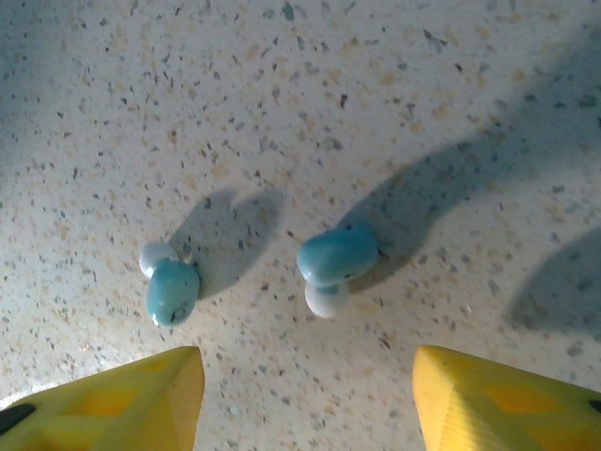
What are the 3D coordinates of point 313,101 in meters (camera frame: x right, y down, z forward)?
(0.003, -0.035, 0.102)

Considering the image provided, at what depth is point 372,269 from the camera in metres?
0.103

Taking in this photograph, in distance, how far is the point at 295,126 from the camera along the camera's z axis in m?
0.105

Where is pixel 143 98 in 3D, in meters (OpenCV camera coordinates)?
(-0.053, -0.044, 0.122)

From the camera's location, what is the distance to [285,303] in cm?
11.4

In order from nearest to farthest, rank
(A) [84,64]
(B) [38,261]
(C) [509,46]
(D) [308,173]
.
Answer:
(C) [509,46], (D) [308,173], (A) [84,64], (B) [38,261]

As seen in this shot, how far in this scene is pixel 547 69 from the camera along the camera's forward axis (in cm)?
8.3

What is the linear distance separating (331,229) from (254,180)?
0.028 m

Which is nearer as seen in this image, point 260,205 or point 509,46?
point 509,46

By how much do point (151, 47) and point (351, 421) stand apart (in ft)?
0.439

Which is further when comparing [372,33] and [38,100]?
[38,100]

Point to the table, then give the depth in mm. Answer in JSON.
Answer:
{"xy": [281, 94], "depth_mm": 105}

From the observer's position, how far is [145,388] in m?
0.069

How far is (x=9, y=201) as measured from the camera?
0.152 metres

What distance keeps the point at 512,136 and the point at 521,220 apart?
0.067ft

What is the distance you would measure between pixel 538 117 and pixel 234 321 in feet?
0.337

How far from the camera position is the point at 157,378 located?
0.073 meters

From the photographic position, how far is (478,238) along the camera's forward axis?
9.3cm
